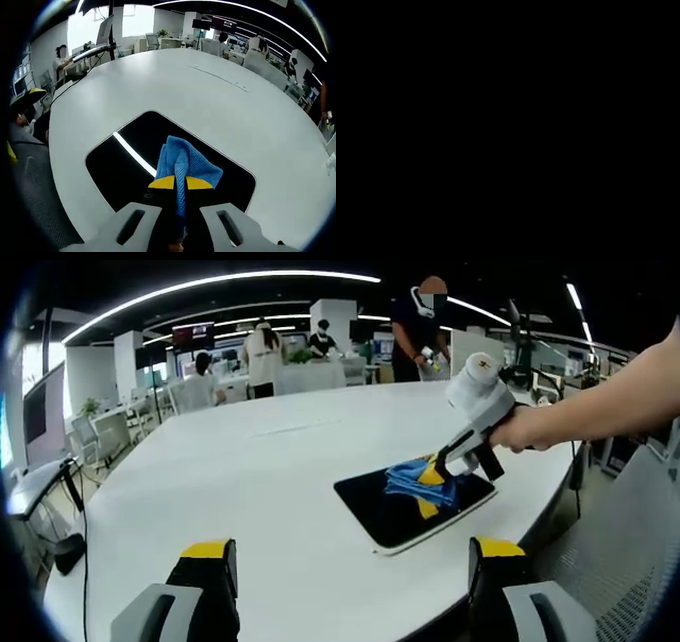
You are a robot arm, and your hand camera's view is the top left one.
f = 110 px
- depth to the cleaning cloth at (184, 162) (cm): 11.8
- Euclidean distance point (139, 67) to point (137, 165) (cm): 41.4
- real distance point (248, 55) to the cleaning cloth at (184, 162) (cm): 109.2
